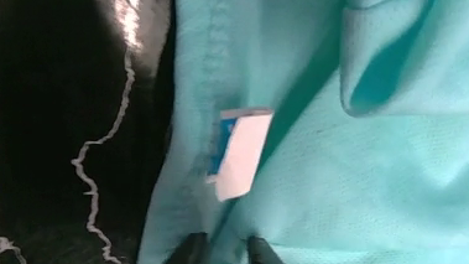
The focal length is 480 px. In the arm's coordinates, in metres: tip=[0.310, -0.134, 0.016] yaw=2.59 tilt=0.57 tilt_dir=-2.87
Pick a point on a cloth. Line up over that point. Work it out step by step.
Cloth: pixel (430, 34)
Going straight down, the gripper lands at: (225, 250)
Error right in the image ≈ 0.031 m
Error up in the image ≈ 0.068 m
Image right, in the arm's axes = (cos(yaw), sin(yaw)) = (cos(2.59), sin(2.59)) = (-0.852, 0.524)
Image up, in the arm's axes = (-sin(yaw), cos(yaw)) = (-0.524, -0.852)
Move = error right × image right + error up × image up = 0.031 × (-0.852, 0.524) + 0.068 × (-0.524, -0.852) = (-0.062, -0.042) m
New position = tip + move = (0.310, -0.134) + (-0.062, -0.042) = (0.248, -0.176) m
Distance to move = √((-0.062)² + (-0.042)²) = 0.075 m
Lined up already (within 0.02 m)? 0.075 ≥ 0.02, so no
